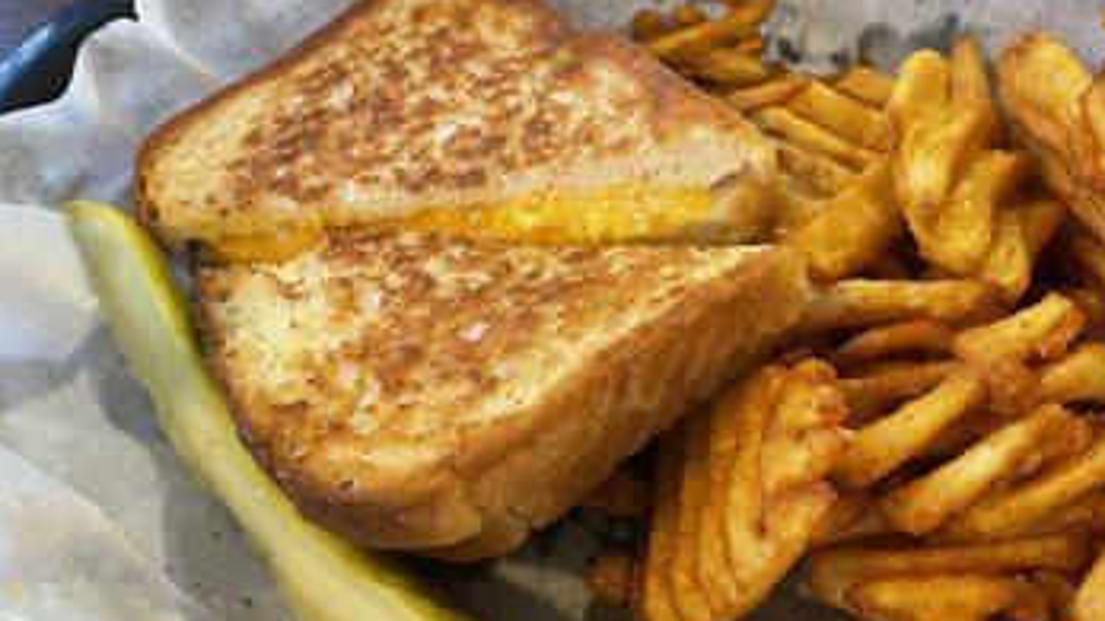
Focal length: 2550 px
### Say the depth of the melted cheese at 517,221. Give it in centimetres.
49

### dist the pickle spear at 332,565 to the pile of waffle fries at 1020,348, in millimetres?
126

